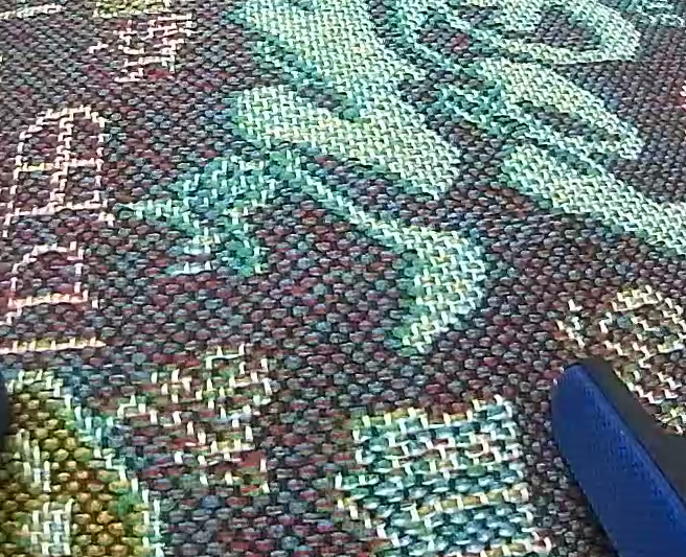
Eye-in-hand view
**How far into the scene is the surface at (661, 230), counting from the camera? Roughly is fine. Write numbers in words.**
fourteen centimetres

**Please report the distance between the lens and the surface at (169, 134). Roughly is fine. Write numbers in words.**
fourteen centimetres

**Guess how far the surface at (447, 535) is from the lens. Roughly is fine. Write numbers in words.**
eleven centimetres

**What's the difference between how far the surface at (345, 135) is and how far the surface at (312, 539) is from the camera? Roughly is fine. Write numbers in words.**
four centimetres

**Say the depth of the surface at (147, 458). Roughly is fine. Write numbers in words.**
eleven centimetres

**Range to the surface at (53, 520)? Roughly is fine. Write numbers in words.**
ten centimetres

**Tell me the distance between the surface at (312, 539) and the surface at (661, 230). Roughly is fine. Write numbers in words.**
ten centimetres

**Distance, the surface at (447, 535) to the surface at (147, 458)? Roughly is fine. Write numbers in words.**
five centimetres

